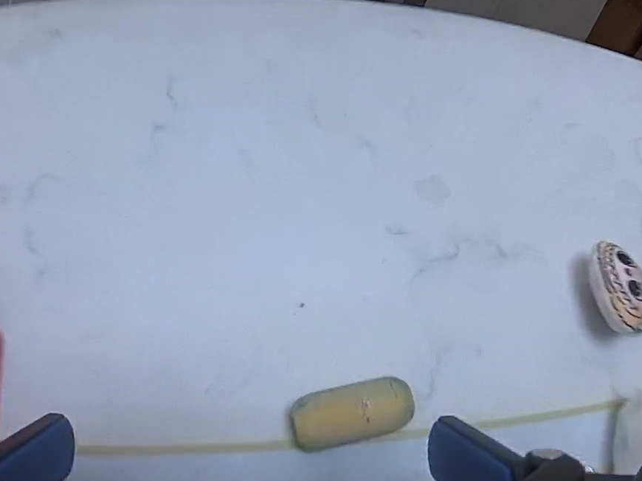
In normalised coordinates running from -1 at the left edge to +1 at the right edge, is the painted face charm's horizontal coordinate positive or negative? Answer: Positive
Rotating the image by a half turn, which half holds the painted face charm, right or left? Answer: Left
